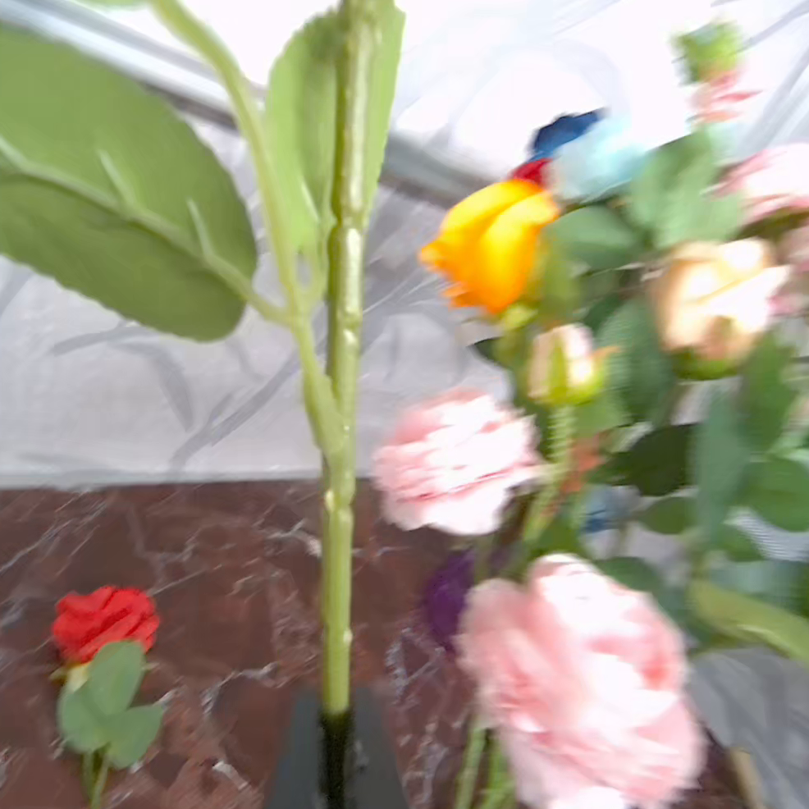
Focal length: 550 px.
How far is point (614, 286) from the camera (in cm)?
26.1
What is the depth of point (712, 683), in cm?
73.1
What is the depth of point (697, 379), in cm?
24.2
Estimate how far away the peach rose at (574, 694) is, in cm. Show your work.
Real span: about 6.4 cm
Opposite edges: (492, 725), (684, 655)
Apparent span = sqrt((684 - 492)^2 + (725 - 655)^2) = 204 px
Depth = focal length * real span / apparent span = 550 * 6.4 / 204 = 17.3 cm
